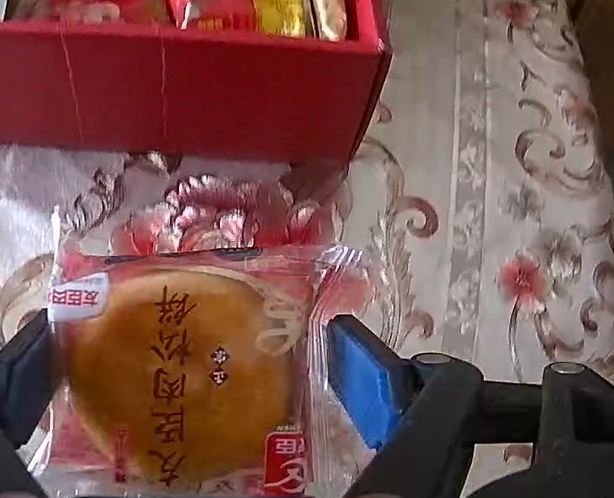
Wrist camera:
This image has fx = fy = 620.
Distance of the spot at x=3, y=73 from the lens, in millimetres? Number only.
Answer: 206
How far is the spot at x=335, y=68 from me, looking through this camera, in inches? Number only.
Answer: 8.5
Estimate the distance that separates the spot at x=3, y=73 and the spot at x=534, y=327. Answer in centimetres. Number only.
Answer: 23.2
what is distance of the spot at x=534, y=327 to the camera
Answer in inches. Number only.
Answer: 9.7
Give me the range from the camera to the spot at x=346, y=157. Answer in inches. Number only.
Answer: 10.3
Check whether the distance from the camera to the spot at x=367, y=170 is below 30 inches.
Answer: Yes.
